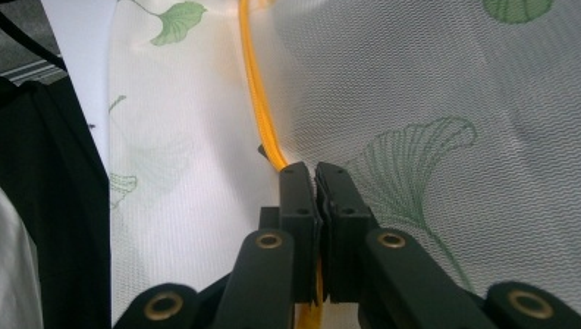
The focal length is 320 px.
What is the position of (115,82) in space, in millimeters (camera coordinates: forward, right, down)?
(188, -105, -49)

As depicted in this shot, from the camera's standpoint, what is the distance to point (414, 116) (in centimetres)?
14.0

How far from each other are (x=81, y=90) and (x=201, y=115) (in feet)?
0.249

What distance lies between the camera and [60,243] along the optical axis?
8.27 inches

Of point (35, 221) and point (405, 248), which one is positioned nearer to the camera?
point (405, 248)

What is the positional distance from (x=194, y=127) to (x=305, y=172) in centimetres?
9.1

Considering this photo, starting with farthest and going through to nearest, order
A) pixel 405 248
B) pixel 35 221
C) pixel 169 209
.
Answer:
1. pixel 35 221
2. pixel 169 209
3. pixel 405 248

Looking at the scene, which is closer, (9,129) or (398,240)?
(398,240)

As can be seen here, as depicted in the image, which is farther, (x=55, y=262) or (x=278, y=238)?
(x=55, y=262)

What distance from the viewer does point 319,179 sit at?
104 millimetres

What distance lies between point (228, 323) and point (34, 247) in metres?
0.222

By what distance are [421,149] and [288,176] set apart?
6.9cm

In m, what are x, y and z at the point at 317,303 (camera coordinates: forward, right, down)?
(0.087, 0.007, 0.038)

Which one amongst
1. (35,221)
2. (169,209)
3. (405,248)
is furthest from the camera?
(35,221)

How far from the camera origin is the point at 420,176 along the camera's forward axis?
13.7 cm

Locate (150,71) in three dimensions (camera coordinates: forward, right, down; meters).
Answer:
(0.192, -0.085, -0.057)

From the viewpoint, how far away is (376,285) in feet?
0.211

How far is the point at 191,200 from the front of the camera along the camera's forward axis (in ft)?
0.508

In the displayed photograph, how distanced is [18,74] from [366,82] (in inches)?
52.13

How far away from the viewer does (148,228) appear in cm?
14.8

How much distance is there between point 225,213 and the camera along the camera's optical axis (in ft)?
0.500

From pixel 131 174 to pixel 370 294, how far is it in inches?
5.30

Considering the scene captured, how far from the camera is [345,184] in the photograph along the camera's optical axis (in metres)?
0.093
